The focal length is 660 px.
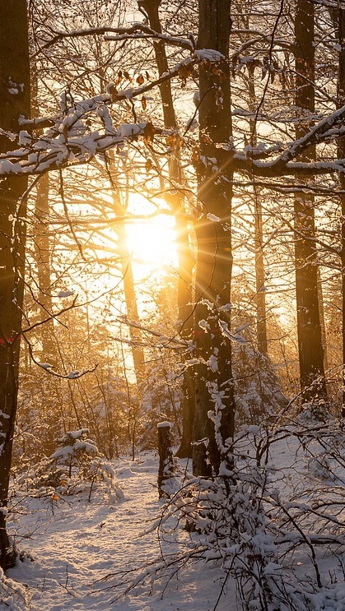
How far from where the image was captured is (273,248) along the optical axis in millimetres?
11830

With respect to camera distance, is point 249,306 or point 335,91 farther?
point 249,306

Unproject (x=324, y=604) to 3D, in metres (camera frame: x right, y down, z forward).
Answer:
(0.96, 1.89, 4.22)

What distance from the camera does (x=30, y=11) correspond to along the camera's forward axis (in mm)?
6395

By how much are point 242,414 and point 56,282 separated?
786 centimetres

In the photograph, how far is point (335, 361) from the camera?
25.0 metres

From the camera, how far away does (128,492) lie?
28.3 ft

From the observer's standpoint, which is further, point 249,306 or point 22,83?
point 249,306

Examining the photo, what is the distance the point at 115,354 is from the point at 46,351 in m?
1.50

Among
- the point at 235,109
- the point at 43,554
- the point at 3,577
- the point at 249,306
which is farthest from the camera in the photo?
the point at 249,306

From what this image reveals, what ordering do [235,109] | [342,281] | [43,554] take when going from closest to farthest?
[43,554], [235,109], [342,281]

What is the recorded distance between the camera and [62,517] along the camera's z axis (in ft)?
24.9

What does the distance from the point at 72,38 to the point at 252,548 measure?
576 cm

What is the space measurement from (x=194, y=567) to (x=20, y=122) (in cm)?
354

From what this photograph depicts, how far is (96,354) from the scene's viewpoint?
1297 centimetres

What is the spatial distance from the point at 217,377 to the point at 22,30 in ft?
9.95

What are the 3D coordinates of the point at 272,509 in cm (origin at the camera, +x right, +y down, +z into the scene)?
(65, 132, 433)

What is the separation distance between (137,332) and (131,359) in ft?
14.4

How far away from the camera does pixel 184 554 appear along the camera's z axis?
185 inches

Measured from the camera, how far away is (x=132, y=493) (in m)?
8.51

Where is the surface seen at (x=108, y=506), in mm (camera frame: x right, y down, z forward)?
(-761, 2376, 7858)

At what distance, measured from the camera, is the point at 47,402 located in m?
12.4

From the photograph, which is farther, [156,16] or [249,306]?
[249,306]
